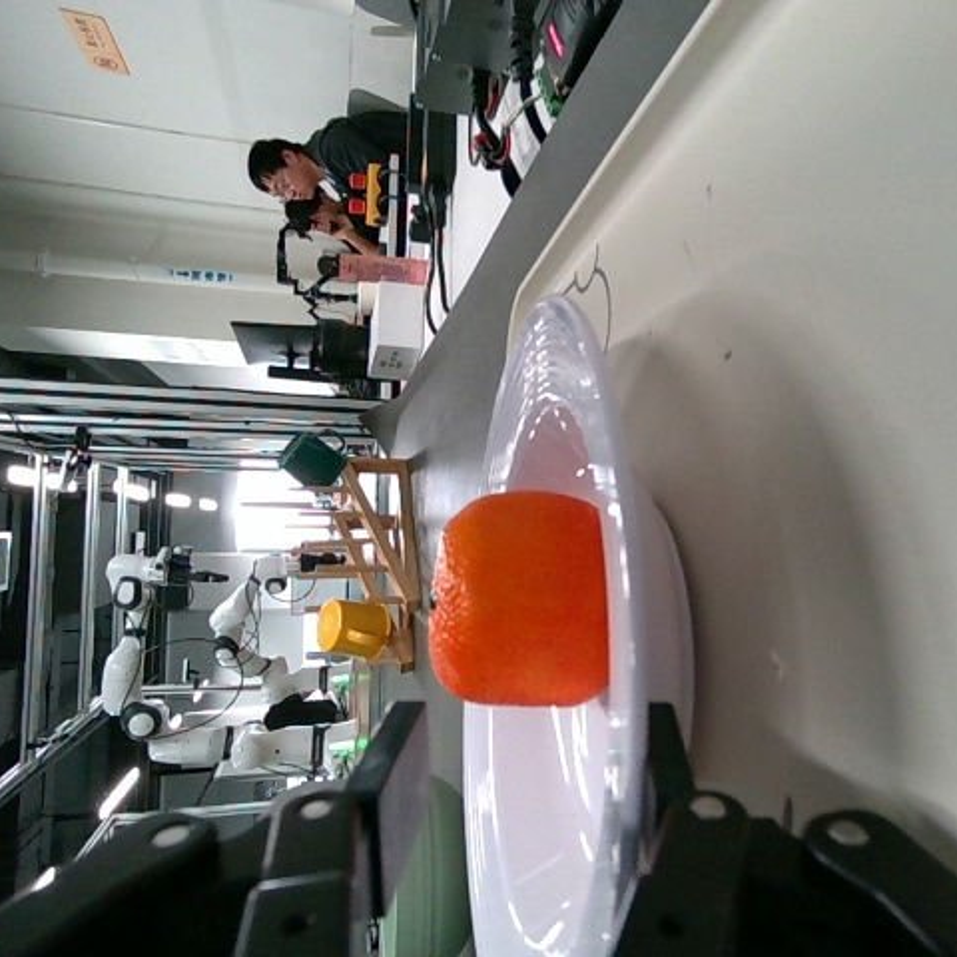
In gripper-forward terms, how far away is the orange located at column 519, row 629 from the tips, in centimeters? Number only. 4.4
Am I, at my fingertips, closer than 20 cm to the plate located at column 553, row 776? yes
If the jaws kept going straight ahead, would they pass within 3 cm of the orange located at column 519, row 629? yes
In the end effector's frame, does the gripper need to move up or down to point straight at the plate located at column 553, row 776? down
